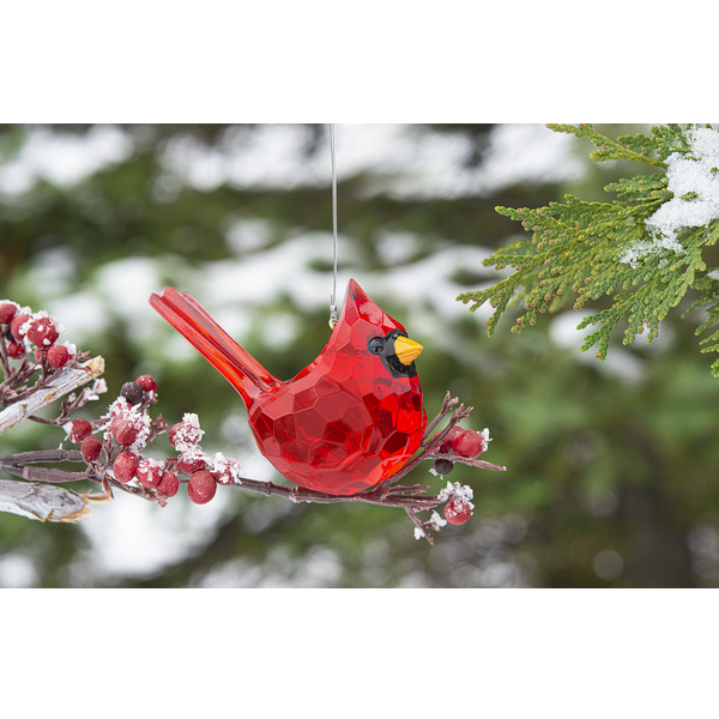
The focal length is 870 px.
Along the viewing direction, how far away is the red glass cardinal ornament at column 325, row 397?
31.0 cm
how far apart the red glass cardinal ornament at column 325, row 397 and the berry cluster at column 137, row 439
6.8 cm
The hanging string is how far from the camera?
35.0 cm
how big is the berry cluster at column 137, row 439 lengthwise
6.2 cm
